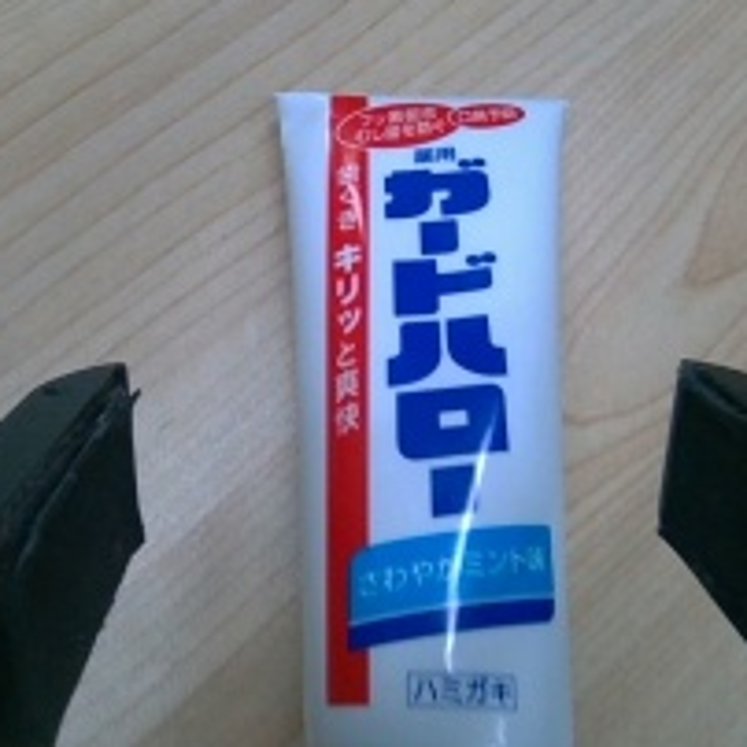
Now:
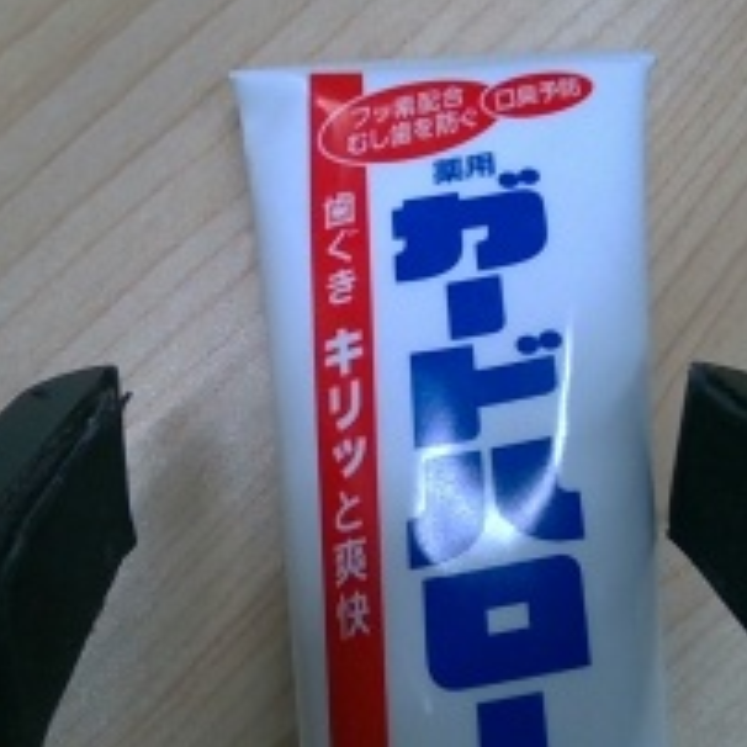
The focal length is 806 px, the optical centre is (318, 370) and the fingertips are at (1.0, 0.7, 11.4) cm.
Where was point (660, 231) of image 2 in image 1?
[575, 223]
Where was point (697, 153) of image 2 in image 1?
[601, 174]
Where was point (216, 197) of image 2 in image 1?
[255, 181]
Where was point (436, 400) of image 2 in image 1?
[410, 292]
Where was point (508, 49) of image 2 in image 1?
[470, 98]
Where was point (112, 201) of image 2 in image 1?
[180, 178]
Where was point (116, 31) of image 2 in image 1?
[191, 66]
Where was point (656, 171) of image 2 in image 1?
[573, 185]
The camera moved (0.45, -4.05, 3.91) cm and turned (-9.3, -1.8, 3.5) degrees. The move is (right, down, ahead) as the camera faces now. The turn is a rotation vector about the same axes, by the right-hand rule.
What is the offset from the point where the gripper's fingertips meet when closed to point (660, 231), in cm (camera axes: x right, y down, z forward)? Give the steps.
Match in image 1: (575, 223)
Lens distortion: small
With the camera's turn undone = (575, 223) rotated by (9.3, 1.8, -3.5) degrees = (602, 63)
Shift in y = 63 - 231 = -168 px
Pixels from centre = 63 - 370 = -307 px
Depth = (focal length × move down - pixels from centre × move ahead) / shift = (806 × (-4.05) - (-307) × 3.91) / (-168) = (-3264.3 - (-1200.37)) / (-168) = -2063.93 / (-168) = 12.3 cm
Right of the camera = (x - centre x) × depth / focal length = (660 - 318) × 12.3 / 806 = 5.2 cm
Down from the camera = (y - centre y) × depth / focal length = (231 - 370) × 12.3 / 806 = -2.1 cm
From the fingertips = (right, down, depth) - fingertips = (5.2, -2.1, 12.3) - (1.0, 0.7, 11.4) = (4.2, -2.8, 0.9) cm
Would the fingertips close on that exact spot? no
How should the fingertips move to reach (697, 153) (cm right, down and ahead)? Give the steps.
Match in image 1: (601, 174)
Lens distortion: small
With the camera's turn undone = (601, 174) rotated by (9.3, 1.8, -3.5) degrees = (629, 6)
Shift in y = 6 - 153 = -147 px
Pixels from centre = 6 - 370 = -364 px
Depth = (focal length × move down - pixels from centre × move ahead) / shift = (806 × (-4.05) - (-364) × 3.91) / (-147) = (-3264.3 - (-1423.24)) / (-147) = -1841.06 / (-147) = 12.5 cm
Right of the camera = (x - centre x) × depth / focal length = (697 - 318) × 12.5 / 806 = 5.9 cm
Down from the camera = (y - centre y) × depth / focal length = (153 - 370) × 12.5 / 806 = -3.4 cm
From the fingertips = (right, down, depth) - fingertips = (5.9, -3.4, 12.5) - (1.0, 0.7, 11.4) = (4.9, -4.1, 1.1) cm
Would the fingertips close on that exact spot? no
